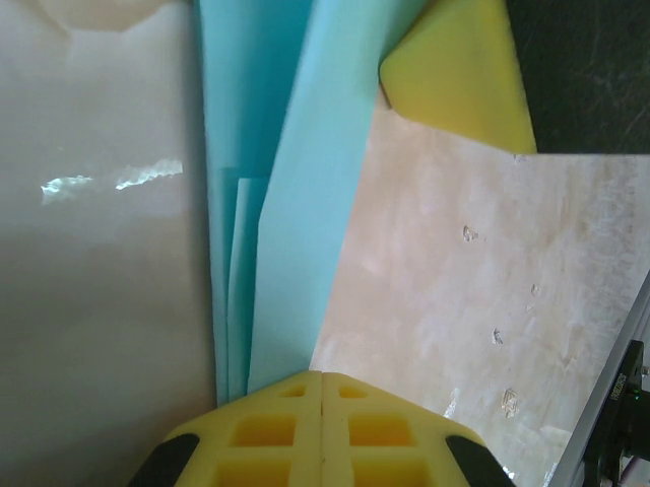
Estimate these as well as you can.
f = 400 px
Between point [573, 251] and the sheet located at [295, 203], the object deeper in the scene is point [573, 251].
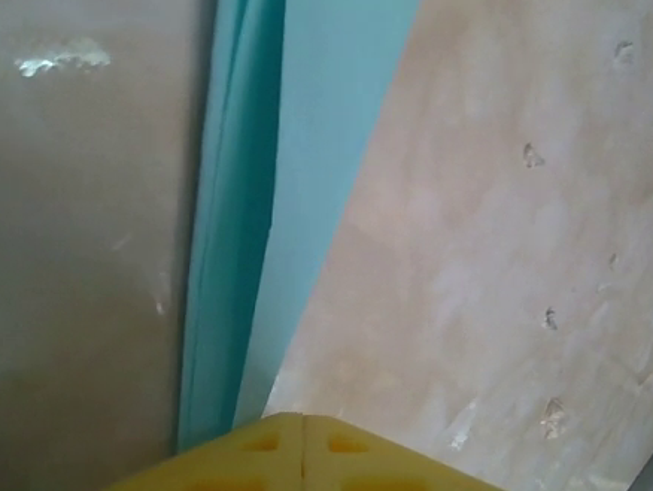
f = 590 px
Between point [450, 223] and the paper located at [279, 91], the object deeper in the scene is point [450, 223].
